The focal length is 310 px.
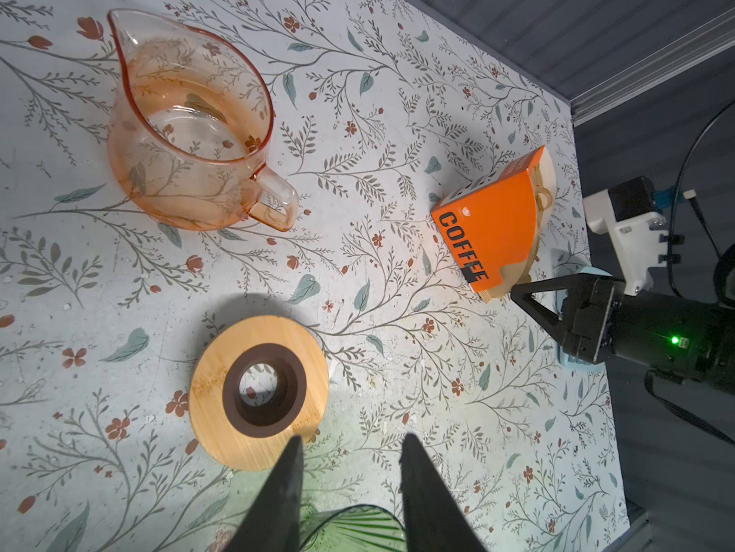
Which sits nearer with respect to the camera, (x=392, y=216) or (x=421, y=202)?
(x=392, y=216)

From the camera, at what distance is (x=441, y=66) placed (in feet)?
1.39

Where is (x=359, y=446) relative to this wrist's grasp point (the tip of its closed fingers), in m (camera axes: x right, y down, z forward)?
(-0.002, 0.094, 0.188)

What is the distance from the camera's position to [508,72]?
519 mm

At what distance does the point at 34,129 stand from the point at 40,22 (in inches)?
2.79

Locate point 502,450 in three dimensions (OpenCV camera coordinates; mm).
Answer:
(163, 199, 387)

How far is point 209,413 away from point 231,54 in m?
0.21

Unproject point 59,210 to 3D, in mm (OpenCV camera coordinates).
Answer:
(-198, -39, 188)

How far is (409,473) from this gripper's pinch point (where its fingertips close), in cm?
2.2

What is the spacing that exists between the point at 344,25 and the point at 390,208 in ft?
0.64

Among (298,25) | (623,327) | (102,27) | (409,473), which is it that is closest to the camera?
(409,473)

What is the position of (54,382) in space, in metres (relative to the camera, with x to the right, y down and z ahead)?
(-0.189, 0.060, 0.176)

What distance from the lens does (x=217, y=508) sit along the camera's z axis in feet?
0.70

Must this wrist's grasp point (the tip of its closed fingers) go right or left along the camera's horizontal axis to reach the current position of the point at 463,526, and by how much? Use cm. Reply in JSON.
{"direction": "right", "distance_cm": 2.5}

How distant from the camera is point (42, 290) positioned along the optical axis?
17.8cm

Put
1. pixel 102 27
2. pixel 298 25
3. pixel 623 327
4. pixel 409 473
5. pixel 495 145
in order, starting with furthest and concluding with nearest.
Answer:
pixel 495 145, pixel 298 25, pixel 623 327, pixel 102 27, pixel 409 473

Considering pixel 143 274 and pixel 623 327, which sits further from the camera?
pixel 623 327

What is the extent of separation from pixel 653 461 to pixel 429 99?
68.7cm

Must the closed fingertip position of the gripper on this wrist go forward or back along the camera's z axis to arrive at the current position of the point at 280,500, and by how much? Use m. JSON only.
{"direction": "back", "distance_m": 0.026}

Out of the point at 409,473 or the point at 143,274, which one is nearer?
the point at 409,473

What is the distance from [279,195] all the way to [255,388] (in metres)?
0.14

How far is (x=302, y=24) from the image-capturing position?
1.015 feet

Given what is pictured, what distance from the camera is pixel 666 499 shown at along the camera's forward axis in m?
0.56

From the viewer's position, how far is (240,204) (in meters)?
0.22

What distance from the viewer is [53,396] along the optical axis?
0.17 m

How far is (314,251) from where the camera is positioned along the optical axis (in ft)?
0.93

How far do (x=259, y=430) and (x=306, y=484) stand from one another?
0.07m
